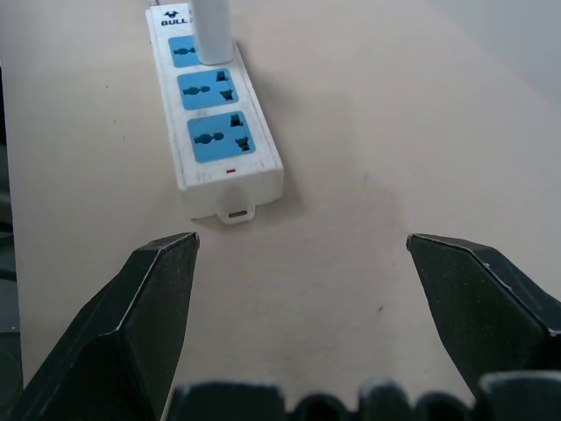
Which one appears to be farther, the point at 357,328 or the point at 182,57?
the point at 182,57

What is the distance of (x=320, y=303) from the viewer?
0.17 m

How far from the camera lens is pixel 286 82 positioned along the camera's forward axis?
0.27 metres

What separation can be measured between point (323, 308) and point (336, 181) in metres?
0.09

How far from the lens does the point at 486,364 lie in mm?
69

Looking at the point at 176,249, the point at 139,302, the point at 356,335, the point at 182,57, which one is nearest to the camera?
the point at 139,302

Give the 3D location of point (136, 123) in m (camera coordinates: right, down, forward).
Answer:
(-0.095, -0.059, 0.235)

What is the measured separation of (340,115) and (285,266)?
5.17 inches

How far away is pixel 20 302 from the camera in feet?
0.55

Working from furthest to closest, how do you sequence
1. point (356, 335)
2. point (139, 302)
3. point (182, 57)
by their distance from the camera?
point (182, 57), point (356, 335), point (139, 302)

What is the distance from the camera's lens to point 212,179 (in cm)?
17.7

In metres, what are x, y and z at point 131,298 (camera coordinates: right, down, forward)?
(-0.026, 0.016, 0.063)

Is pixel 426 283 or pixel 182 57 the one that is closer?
pixel 426 283

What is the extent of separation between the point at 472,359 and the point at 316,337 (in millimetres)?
97

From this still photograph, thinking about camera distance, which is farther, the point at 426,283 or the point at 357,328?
the point at 357,328

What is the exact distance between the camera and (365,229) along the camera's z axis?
8.11 inches

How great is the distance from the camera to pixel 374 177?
0.23 metres

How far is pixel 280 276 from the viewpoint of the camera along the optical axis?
7.16 inches

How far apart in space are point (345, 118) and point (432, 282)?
18.9cm

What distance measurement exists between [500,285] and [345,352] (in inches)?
4.29

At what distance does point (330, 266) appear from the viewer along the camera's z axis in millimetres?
189

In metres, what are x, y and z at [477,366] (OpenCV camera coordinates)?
(0.042, 0.033, 0.072)

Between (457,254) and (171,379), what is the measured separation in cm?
6.9
